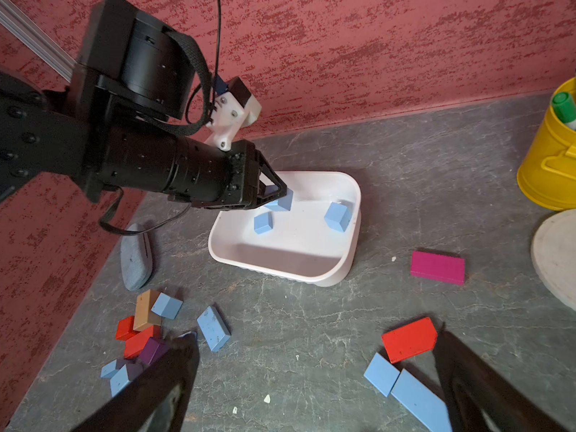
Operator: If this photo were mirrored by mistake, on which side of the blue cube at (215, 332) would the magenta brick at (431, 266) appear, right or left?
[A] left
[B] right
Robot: [A]
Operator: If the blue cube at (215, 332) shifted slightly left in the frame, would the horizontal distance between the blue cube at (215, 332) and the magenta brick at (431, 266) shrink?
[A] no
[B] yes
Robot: [A]
